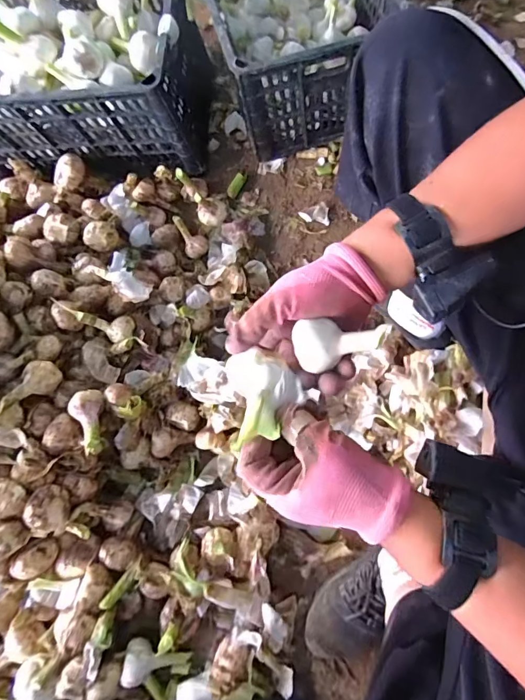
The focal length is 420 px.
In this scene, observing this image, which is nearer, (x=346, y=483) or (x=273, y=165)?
(x=346, y=483)

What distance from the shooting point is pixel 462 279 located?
0.315 m

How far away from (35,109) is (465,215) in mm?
697

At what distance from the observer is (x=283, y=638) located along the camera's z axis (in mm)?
637

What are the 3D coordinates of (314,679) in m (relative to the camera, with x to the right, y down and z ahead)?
(0.081, 0.447, 0.648)

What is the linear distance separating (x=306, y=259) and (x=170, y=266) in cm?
25.0

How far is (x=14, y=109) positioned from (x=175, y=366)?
0.481m

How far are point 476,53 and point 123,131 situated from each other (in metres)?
0.592

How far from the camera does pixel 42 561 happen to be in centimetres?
66.5

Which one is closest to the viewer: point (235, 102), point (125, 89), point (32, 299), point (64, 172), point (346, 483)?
point (346, 483)

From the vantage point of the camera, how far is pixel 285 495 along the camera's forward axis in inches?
12.83

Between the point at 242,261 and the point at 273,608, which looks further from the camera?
the point at 242,261

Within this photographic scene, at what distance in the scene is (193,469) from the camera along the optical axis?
716 millimetres

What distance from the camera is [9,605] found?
2.323ft

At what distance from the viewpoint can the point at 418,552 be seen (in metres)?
0.300

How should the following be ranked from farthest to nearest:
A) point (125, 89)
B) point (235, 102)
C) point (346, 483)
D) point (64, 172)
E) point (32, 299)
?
point (235, 102), point (64, 172), point (32, 299), point (125, 89), point (346, 483)

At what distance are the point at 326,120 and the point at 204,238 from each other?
324 millimetres

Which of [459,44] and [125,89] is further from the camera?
[125,89]

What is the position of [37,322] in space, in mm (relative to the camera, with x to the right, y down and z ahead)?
(-335, -54, 686)

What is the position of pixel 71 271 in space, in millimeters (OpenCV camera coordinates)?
(-305, -139, 716)

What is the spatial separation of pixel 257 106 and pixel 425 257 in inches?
19.36

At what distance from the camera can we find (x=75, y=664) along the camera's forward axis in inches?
24.81

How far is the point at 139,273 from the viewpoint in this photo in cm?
75.8
